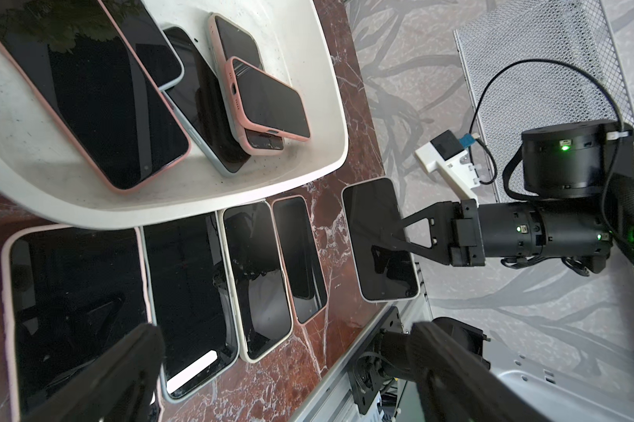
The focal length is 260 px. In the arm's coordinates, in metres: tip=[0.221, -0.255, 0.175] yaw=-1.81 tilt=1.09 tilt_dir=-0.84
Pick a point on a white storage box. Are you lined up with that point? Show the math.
White storage box: pixel (6, 136)
Going straight down, the gripper lands at: (132, 314)
Error right in the image ~ -0.092 m
Error up in the image ~ 0.102 m
Image right, in the arm's axes = (cos(yaw), sin(yaw)) = (cos(-1.81), sin(-1.81)) = (-0.237, -0.972)
Image up, in the arm's axes = (-sin(yaw), cos(yaw)) = (0.972, -0.237)
Move = error right * image right + error up * image up = -0.092 * (-0.237, -0.972) + 0.102 * (0.972, -0.237) = (0.121, 0.065) m
Goal = tip + move = (0.221, -0.255) + (0.121, 0.065) = (0.342, -0.190) m
Length of the move = sqrt(0.121**2 + 0.065**2) = 0.137 m
Lined up (within 0.02 m)? 0.137 >= 0.02, so no
